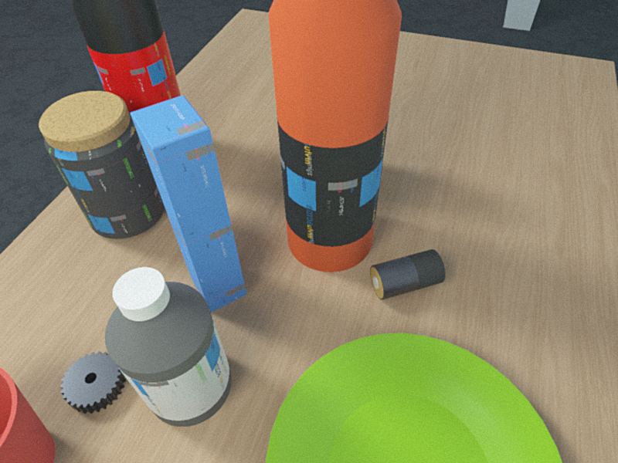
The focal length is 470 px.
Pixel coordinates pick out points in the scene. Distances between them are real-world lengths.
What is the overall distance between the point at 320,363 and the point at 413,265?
12.4cm

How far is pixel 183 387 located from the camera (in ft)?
1.028

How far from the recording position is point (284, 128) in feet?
1.148

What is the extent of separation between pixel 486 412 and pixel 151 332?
0.832 ft

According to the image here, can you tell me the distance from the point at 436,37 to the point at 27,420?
0.742m

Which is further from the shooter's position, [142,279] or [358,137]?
[358,137]

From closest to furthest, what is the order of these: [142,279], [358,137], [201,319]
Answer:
[142,279] < [201,319] < [358,137]

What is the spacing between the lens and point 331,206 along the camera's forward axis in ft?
1.264

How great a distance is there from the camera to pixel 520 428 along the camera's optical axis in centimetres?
34.0

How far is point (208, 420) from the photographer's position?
0.366m

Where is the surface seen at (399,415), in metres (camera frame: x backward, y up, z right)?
(-0.361, -0.143, 0.070)

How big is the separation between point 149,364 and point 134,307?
4.2 cm

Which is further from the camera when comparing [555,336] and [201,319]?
[555,336]

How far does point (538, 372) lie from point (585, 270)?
12.9 cm

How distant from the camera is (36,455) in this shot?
31.9cm

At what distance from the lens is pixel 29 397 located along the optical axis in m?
0.380

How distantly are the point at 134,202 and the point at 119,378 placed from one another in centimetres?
16.8

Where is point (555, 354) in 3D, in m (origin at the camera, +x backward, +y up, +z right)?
(-0.396, -0.105, 0.209)

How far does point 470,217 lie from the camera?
50.0cm

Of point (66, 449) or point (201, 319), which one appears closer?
point (201, 319)

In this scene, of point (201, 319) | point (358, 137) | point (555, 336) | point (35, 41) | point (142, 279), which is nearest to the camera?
point (142, 279)

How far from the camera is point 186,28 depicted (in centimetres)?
242.5

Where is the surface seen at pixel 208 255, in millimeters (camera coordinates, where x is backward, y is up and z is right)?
(-374, -19, -81)
